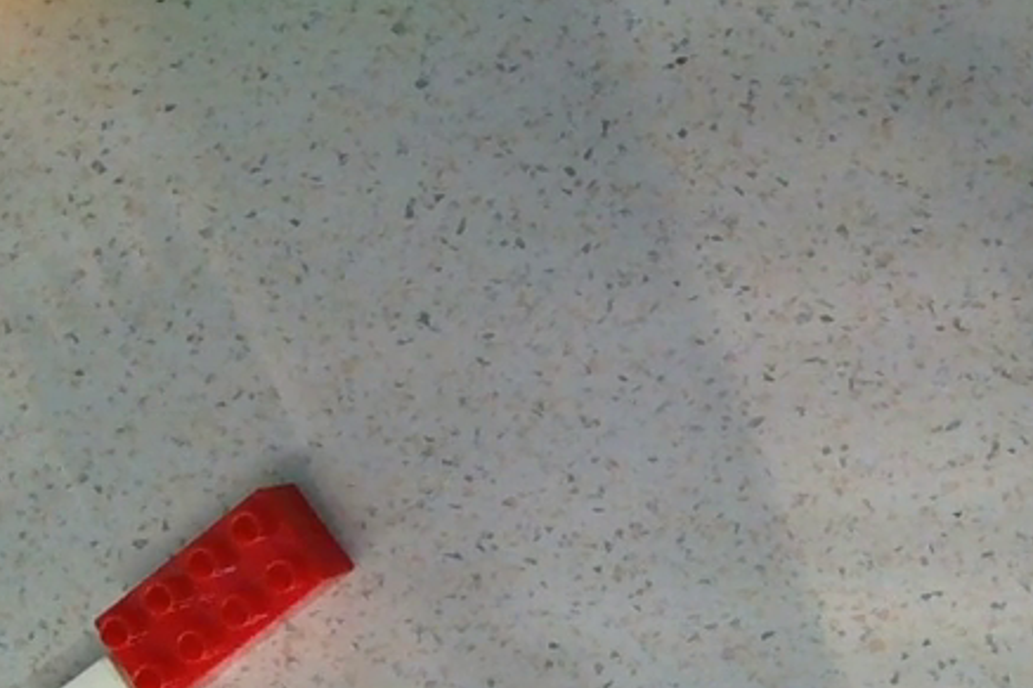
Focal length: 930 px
<question>How wide must the gripper open to fit around the red lego at (265,556) in mm? No need to be exact.</question>
<answer>30 mm.</answer>
<question>At what distance from the camera does the red lego at (265,556) appear in mm? No need to be exact.</question>
<answer>252 mm.</answer>
<question>Looking at this picture, how long is the red lego at (265,556) in mm? No need to be exact.</question>
<answer>67 mm.</answer>
